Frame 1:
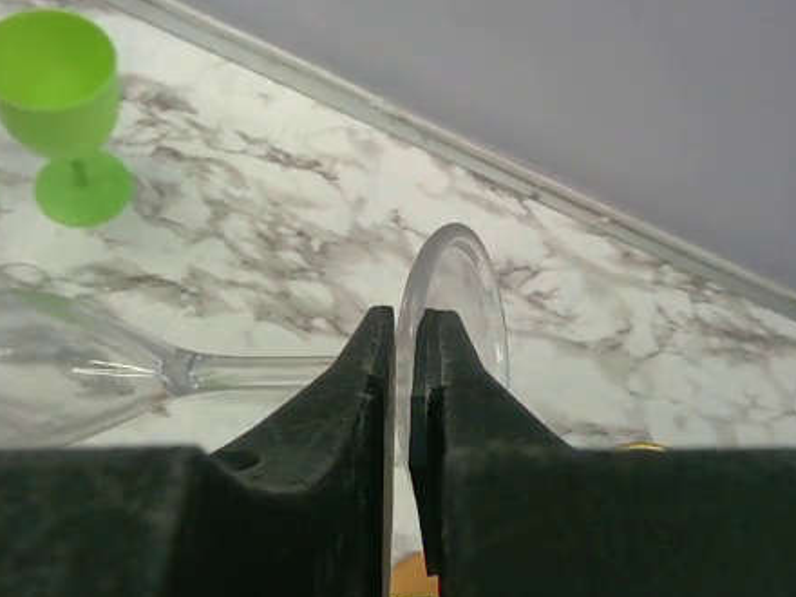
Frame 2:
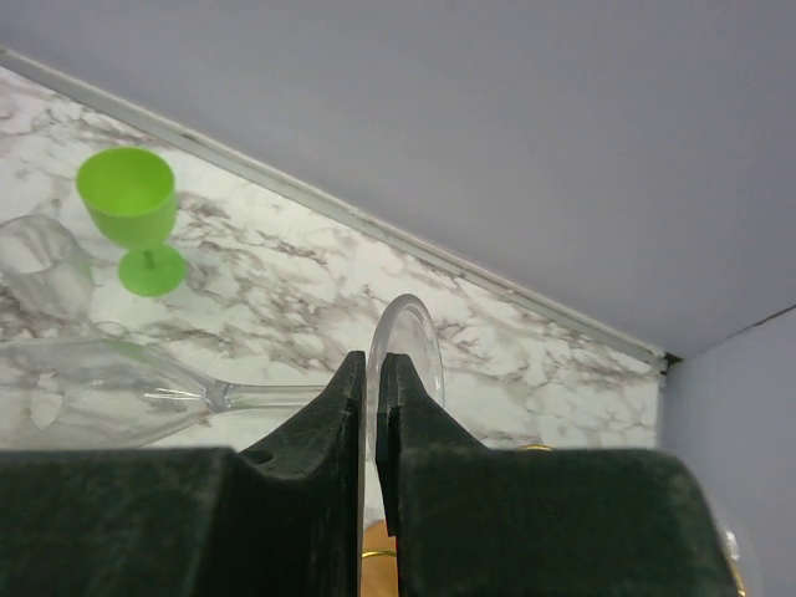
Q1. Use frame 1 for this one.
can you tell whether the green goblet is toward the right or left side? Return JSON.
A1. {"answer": "left"}

